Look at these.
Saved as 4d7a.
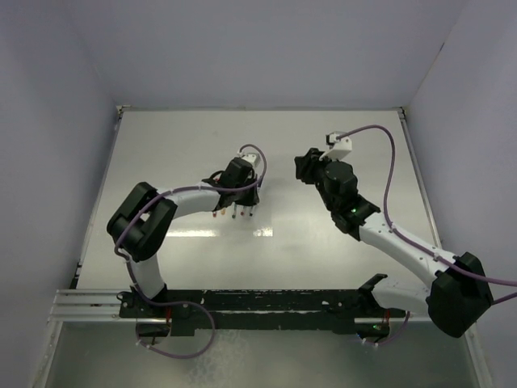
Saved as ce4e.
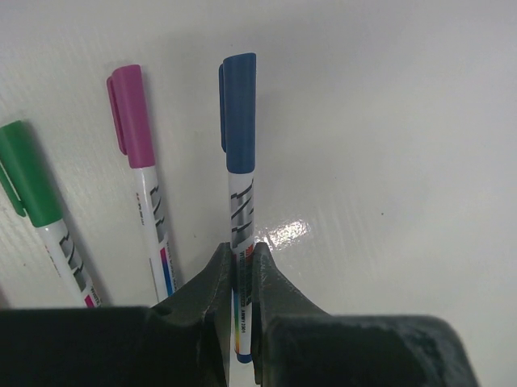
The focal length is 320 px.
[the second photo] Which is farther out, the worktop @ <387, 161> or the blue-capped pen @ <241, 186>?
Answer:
worktop
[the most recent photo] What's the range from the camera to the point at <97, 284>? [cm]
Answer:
14.3
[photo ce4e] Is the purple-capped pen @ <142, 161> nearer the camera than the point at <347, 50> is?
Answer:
yes
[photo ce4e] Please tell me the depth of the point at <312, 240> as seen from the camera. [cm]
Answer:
17.6
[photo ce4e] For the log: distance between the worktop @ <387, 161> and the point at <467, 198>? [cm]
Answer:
7.4
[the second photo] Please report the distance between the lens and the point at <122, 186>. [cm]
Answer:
13.9
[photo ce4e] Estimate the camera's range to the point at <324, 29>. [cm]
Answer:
15.9
